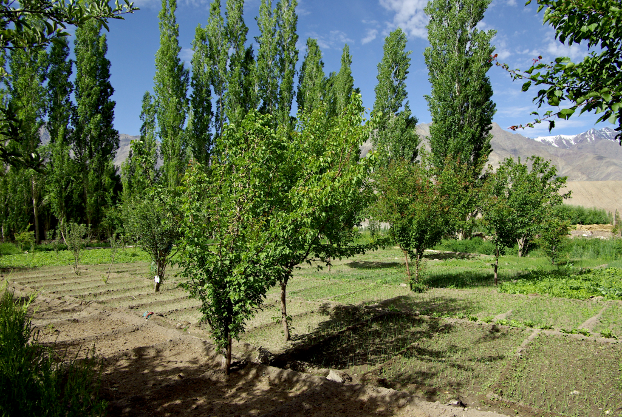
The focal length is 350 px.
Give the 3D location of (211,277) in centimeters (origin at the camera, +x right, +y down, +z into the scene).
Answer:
(-133, 93, 466)

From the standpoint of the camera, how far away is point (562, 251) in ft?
57.1

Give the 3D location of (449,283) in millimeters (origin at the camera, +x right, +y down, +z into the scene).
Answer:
(4856, 2614, 12148)

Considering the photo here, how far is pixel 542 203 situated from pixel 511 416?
12.0 meters

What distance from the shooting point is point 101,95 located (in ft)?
84.3

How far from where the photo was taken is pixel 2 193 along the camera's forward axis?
20250 mm

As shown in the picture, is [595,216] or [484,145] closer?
[484,145]

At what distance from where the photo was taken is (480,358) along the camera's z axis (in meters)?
5.72

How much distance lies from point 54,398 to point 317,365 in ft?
11.6

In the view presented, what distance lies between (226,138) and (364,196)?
113 inches

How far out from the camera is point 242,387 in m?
4.70

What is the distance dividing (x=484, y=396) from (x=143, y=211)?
8.72 metres

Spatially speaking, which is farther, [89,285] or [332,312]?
[89,285]

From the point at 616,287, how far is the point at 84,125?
29.8 meters

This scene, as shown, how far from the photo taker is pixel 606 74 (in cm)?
257

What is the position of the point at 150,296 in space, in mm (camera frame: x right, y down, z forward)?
(-4588, 2525, 9953)

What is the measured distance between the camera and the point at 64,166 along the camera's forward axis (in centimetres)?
2270

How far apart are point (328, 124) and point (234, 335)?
14.2ft

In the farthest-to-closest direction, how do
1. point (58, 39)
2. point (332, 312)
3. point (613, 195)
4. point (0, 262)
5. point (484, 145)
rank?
point (613, 195), point (484, 145), point (0, 262), point (332, 312), point (58, 39)

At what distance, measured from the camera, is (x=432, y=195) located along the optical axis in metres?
11.1

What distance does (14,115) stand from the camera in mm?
3055

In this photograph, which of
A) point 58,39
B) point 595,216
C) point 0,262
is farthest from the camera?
point 595,216
